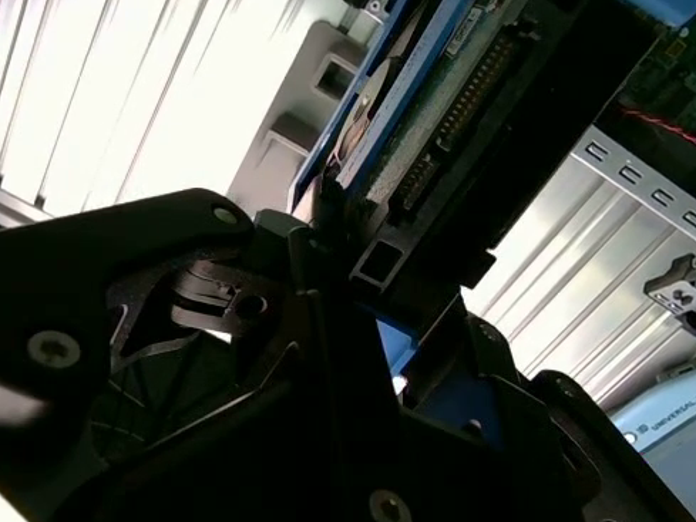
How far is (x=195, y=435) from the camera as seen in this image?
0.235ft

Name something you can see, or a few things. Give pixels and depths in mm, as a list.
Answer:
- disk (473, 68): 105 mm

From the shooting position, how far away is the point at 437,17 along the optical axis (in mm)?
137

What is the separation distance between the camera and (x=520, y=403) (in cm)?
10.0

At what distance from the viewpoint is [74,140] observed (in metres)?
0.466

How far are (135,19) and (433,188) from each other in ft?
1.290

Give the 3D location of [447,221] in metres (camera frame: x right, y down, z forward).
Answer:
(0.020, -0.008, 0.112)

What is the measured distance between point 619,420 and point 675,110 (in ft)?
0.950

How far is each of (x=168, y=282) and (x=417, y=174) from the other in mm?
52

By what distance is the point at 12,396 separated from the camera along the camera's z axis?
0.204 feet

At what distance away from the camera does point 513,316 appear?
1.729 feet

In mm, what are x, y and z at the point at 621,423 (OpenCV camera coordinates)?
(261, 155, 539)

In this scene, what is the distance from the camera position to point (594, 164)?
0.283m

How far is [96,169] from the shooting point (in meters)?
0.477

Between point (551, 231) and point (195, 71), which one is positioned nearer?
point (195, 71)

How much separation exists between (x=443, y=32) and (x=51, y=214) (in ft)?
1.539

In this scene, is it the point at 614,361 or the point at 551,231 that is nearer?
the point at 551,231

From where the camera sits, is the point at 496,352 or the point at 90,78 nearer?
the point at 496,352
